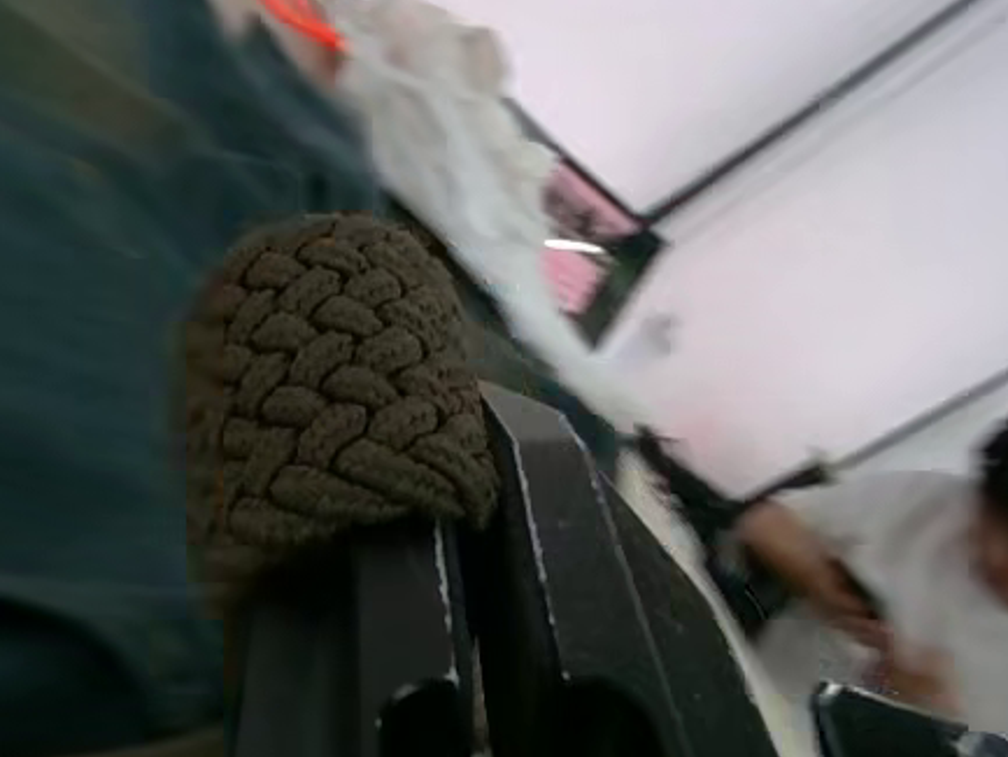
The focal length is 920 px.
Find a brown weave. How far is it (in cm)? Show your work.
Location: (329, 387)
Edges: (184, 430), (463, 364)
Size in pixels = √((463 − 184)² + (430 − 364)²) = 287 px
Actual size ≈ 2.4 cm
Depth = focal length × actual size / size in pixels = 920 × 2.4 / 287 = 7.7 cm
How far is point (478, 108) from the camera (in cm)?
63.1
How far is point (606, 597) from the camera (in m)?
0.064
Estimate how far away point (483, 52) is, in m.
0.634
